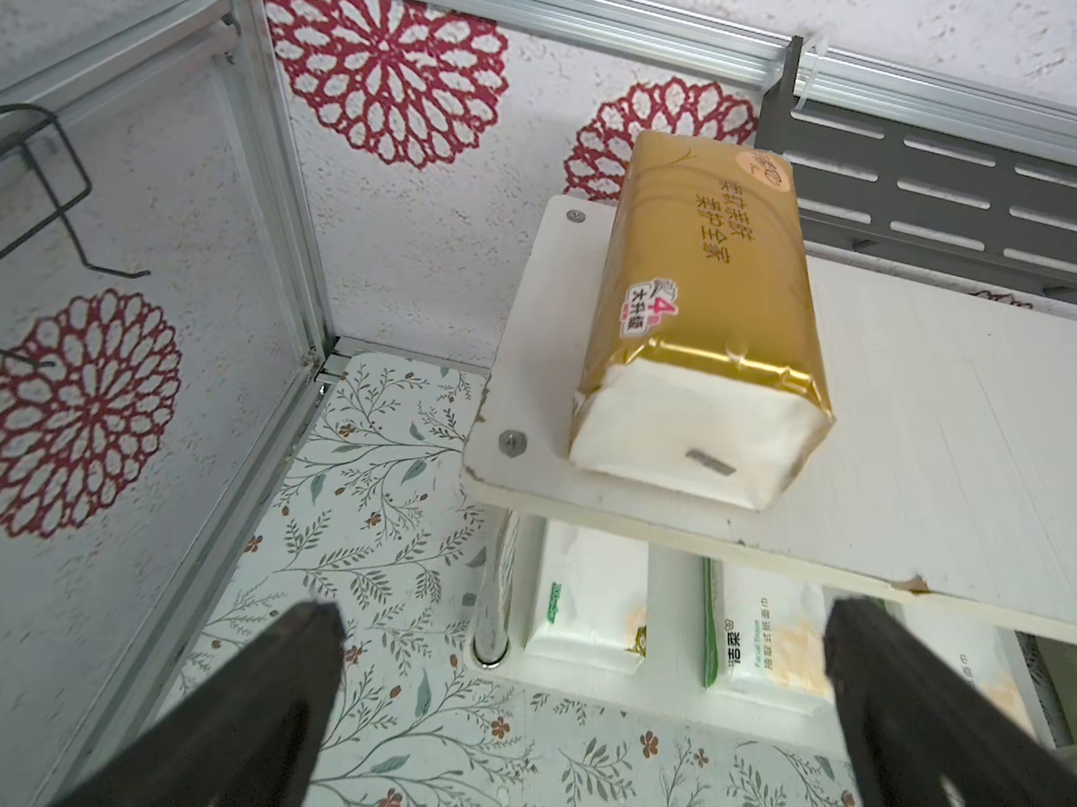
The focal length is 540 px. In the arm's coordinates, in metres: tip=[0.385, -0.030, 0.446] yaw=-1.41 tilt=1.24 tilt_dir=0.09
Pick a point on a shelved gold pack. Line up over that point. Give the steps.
Shelved gold pack: pixel (701, 397)
Spot straight below the gripper: (540, 734)
Offset right in the picture ≈ 0.042 m
Offset up in the picture ≈ 0.078 m
Picture right, in the arm's axes = (cos(yaw), sin(yaw)) = (cos(-1.41), sin(-1.41)) = (0.160, -0.987)
Picture up, in the arm's axes = (-sin(yaw), cos(yaw)) = (0.987, 0.160)
Move = offset right × picture right + offset up × picture up = 0.042 × (0.160, -0.987) + 0.078 × (0.987, 0.160) = (0.084, -0.029) m
Target = tip + move = (0.385, -0.030) + (0.084, -0.029) = (0.469, -0.059) m
Distance to move = √(0.084² + (-0.029)²) = 0.089 m
Already lined up (within 0.02 m)? 0.089 ≥ 0.02, so no
